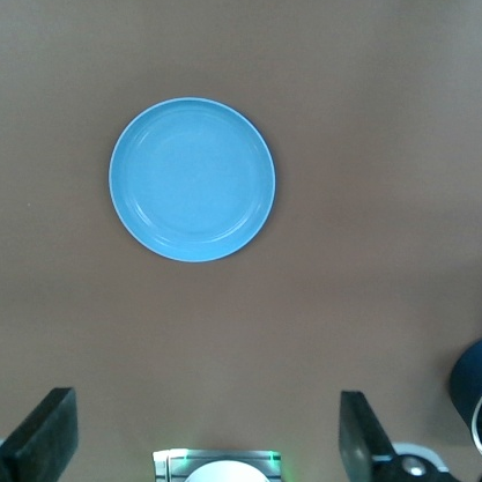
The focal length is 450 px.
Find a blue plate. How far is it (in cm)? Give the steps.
Position in the image: (191, 176)
Edge pixels: (110, 180), (274, 180)
Size in the image = 274 - 110 = 164 px
Real size: about 20.2 cm
Depth = focal length * real size / size in the image = 450 * 20.2 / 164 = 55.4 cm
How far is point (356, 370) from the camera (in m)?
0.643
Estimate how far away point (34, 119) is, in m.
0.540
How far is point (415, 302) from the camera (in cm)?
61.3
